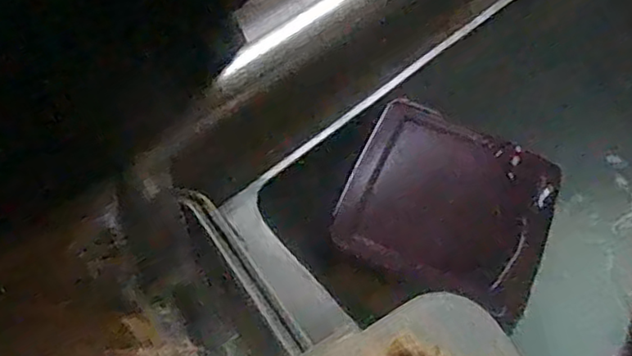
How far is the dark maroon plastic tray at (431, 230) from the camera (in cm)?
55.5
